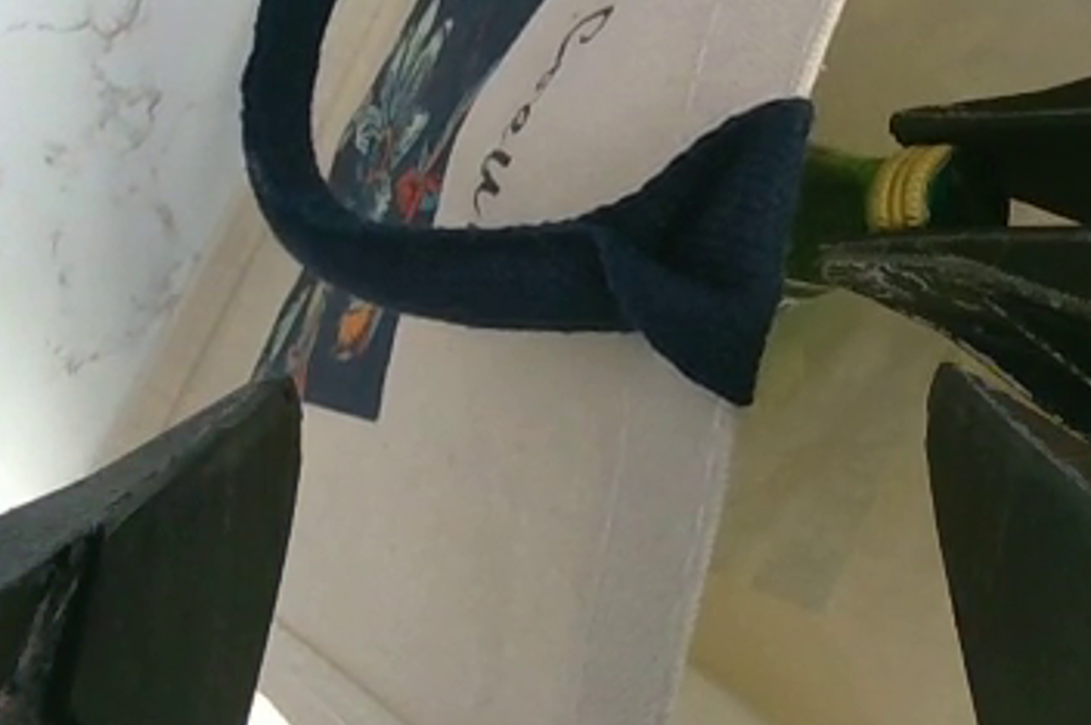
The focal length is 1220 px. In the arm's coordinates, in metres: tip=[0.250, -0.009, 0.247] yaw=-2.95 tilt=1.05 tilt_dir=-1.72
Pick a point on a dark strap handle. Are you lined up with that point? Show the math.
Dark strap handle: at (677, 264)
Going straight down, the gripper lands at: (608, 398)
Gap right in the picture: about 0.001 m
Gap up in the picture: about 0.016 m
Picture right, in the arm's axes = (cos(yaw), sin(yaw)) = (cos(-2.95), sin(-2.95)) = (-0.982, -0.190)
Picture up, in the arm's axes = (-sin(yaw), cos(yaw)) = (0.190, -0.982)
Move = gap right * picture right + gap up * picture up = 0.001 * (-0.982, -0.190) + 0.016 * (0.190, -0.982) = (0.002, -0.016) m
Goal = tip + move = (0.250, -0.009) + (0.002, -0.016) = (0.252, -0.025) m
Length of the move = sqrt(0.002^2 + (-0.016)^2) = 0.016 m
Lined up (within 0.02 m)? 0.016 < 0.02, so yes
